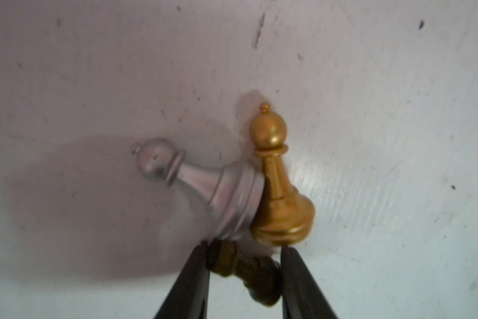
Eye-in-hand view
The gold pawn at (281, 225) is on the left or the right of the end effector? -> Right
